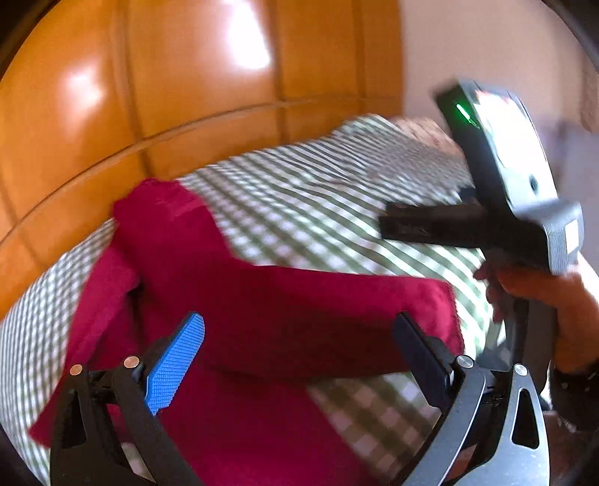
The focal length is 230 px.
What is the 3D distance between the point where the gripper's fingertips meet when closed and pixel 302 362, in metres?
0.057

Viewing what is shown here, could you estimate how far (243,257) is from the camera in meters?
0.257

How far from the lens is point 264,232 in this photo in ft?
0.935

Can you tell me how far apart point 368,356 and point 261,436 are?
0.098 metres

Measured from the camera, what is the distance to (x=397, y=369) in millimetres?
147

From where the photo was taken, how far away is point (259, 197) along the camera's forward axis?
360 mm

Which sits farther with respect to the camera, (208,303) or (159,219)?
(159,219)

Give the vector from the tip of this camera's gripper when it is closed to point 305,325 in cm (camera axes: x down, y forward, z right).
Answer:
(2.8, 5.3, 0.4)

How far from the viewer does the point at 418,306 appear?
0.618 feet

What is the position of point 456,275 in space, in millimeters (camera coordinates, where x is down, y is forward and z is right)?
(28, 212, 172)

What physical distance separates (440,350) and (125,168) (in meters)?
0.578

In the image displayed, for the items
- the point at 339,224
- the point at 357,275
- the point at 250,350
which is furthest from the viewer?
the point at 339,224

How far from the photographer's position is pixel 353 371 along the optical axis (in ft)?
0.493

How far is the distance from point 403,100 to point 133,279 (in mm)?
1243

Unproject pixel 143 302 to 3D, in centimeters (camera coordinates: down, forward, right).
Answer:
(5.3, 18.9, -15.7)

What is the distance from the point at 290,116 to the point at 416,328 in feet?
2.216

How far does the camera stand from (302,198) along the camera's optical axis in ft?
1.139

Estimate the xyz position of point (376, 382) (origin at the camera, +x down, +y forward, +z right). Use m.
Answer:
(0.096, 0.142, 0.055)

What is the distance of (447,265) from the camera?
22.3 centimetres

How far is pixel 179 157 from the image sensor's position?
459 millimetres

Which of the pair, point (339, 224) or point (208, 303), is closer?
point (208, 303)

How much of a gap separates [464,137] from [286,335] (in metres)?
0.195

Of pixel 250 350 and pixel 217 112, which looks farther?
pixel 217 112

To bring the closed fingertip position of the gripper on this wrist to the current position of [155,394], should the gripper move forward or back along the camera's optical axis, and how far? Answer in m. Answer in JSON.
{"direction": "back", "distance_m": 0.075}

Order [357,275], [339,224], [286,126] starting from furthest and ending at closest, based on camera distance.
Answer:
[286,126] > [339,224] > [357,275]

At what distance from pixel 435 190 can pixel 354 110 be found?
0.569 m

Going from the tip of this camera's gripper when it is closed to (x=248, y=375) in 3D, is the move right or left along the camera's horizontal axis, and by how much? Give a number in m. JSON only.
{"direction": "left", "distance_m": 0.039}
